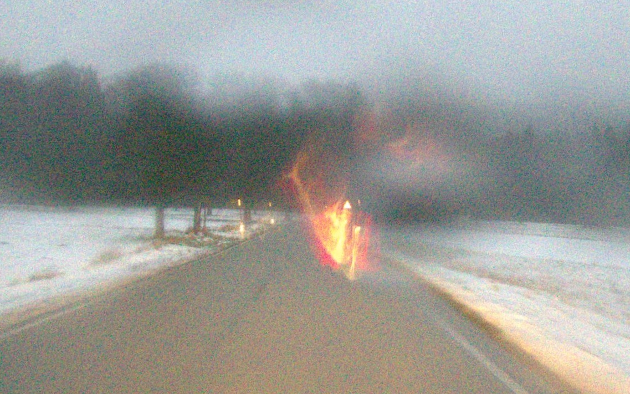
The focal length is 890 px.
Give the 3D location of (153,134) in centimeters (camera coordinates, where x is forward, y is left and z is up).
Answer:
(4080, 729, 266)

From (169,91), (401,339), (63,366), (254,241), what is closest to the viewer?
(63,366)

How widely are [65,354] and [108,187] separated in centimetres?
3319

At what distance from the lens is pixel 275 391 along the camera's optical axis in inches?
306

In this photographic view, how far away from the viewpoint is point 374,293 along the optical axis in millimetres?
17791

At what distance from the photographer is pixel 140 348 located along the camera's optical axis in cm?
1015

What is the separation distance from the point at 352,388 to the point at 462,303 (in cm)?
757

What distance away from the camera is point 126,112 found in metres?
41.1

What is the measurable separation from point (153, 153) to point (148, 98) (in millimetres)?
3242

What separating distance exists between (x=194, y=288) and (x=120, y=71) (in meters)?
24.7

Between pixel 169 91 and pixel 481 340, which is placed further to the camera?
pixel 169 91

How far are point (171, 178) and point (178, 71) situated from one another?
5107 mm

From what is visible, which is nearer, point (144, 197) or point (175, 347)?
point (175, 347)

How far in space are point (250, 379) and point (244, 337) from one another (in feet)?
9.48

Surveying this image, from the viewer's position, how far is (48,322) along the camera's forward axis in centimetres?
1303

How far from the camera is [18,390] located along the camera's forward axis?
784 centimetres

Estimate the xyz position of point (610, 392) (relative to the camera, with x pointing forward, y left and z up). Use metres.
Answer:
(7.56, -2.52, -1.59)

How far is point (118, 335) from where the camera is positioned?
1153 cm

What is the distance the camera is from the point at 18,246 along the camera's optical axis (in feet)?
112

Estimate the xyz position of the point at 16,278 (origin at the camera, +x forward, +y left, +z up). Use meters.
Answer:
(22.65, 7.50, -1.95)

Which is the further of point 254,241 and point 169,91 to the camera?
point 254,241

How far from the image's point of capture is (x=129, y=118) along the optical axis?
1618 inches

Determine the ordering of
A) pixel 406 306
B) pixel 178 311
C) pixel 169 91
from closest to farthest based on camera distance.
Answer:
pixel 178 311, pixel 406 306, pixel 169 91
